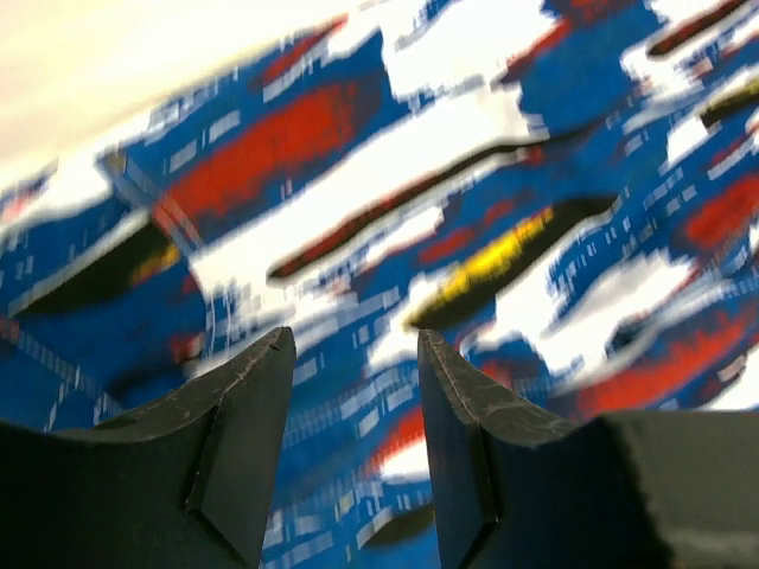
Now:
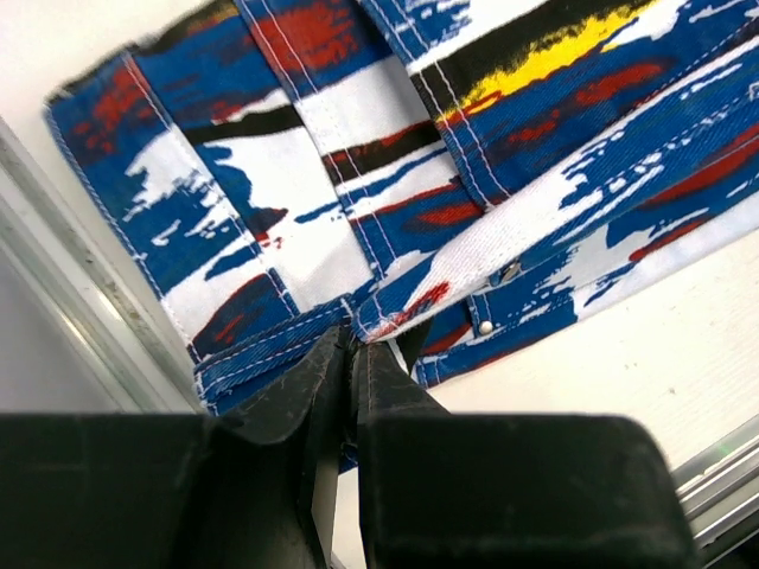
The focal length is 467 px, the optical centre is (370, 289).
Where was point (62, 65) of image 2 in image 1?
out of view
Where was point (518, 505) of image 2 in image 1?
on the gripper
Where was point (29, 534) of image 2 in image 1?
on the gripper
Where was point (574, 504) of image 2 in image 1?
on the gripper
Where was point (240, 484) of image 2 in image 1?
on the gripper
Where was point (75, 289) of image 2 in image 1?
out of view
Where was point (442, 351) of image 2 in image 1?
out of view
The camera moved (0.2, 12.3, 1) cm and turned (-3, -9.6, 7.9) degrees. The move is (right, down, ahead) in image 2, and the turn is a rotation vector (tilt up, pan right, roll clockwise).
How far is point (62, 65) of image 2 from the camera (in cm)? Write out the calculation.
Match in image 1: out of view, so can't triangulate
Depth ≈ 20.5 cm
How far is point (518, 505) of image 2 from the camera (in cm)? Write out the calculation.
Match in image 1: it moves with the camera, so can't triangulate
Depth ≈ 3.0 cm
